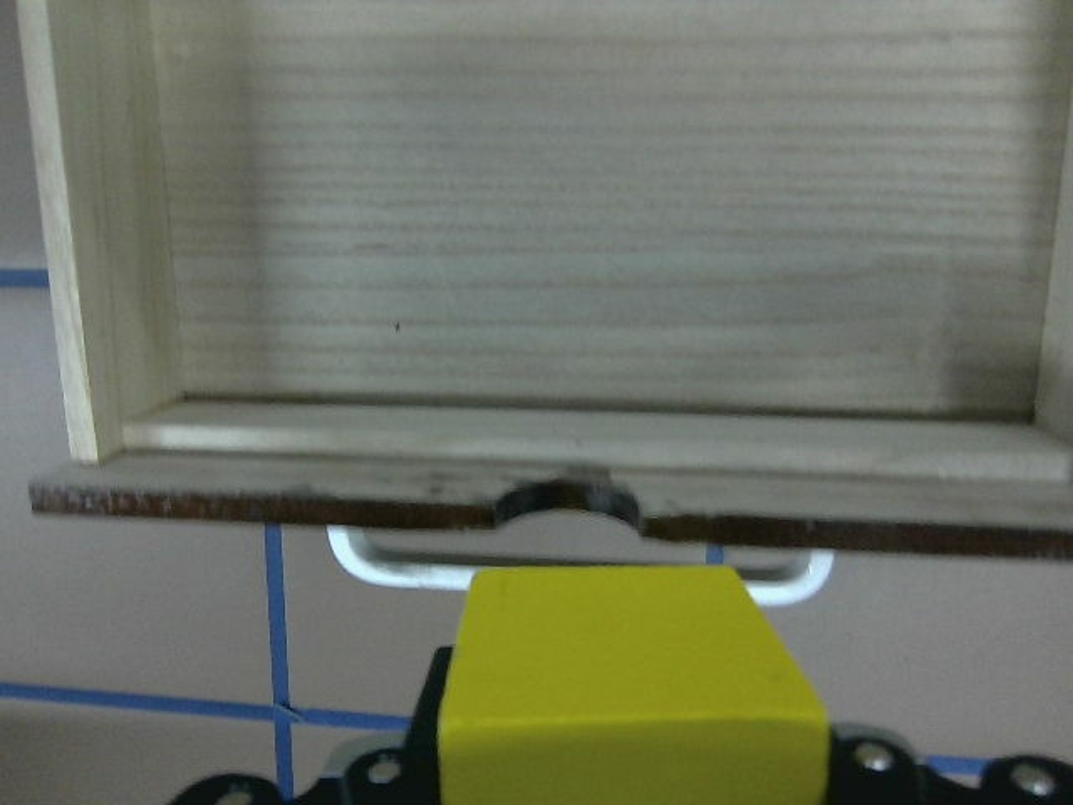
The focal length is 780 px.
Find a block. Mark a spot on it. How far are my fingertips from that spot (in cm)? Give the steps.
Where the fingertips would meet: at (600, 683), depth ≈ 16.0 cm
Block: at (631, 691), depth ≈ 11.1 cm
Ahead = object depth - fingertip depth = 11.1 - 16.0 = -4.9 cm
Right of the fingertips ≈ 0.1 cm
Down from the fingertips ≈ -1.7 cm
Straight-line distance = √(ahead² + right² + down²) = √((-4.9)² + 0.1² + (-1.7)²) = 5.2 cm
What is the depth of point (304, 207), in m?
0.277
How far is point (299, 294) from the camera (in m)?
0.282
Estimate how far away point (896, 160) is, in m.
0.259
